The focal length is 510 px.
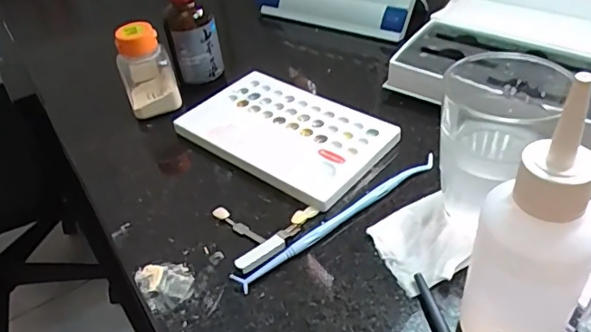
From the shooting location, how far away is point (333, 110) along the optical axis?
0.401m

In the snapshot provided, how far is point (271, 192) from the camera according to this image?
0.350 m

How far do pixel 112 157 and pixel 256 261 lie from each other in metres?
0.241

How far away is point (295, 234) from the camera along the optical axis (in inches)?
12.65

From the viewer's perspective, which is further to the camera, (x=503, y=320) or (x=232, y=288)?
(x=232, y=288)

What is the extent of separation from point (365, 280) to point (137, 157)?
274 millimetres

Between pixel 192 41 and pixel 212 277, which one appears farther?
pixel 192 41

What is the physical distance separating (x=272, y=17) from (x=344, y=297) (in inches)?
14.90

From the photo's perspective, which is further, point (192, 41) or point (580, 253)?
point (192, 41)

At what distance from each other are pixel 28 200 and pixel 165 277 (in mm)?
852

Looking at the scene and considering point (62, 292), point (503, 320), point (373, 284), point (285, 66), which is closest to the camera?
point (503, 320)

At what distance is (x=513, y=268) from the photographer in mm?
208

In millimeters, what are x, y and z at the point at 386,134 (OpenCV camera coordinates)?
(67, -23, 376)

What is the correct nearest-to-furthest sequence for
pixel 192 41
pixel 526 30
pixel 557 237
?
pixel 557 237, pixel 192 41, pixel 526 30

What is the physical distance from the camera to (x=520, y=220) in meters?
0.200

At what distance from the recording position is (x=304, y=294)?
290 millimetres

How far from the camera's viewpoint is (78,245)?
1.457 metres

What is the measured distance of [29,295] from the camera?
4.006ft

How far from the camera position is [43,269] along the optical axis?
46.47 inches

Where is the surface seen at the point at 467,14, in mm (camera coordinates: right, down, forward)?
(168, -148, 501)

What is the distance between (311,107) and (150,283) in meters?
0.186

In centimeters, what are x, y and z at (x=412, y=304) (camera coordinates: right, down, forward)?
(6.4, 7.6, 28.0)

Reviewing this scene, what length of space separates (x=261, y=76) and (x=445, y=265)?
242 millimetres
